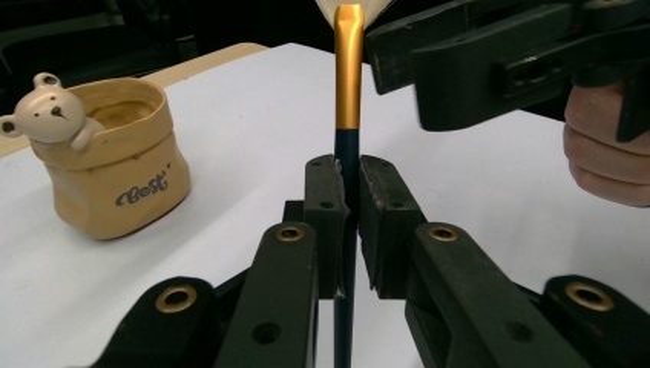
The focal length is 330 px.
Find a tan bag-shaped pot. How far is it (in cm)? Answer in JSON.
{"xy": [120, 180], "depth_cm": 19.4}
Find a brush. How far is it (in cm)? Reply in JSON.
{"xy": [350, 16], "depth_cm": 8.3}
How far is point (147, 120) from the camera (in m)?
0.19
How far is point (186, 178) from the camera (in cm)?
24.2
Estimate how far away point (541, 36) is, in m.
0.09
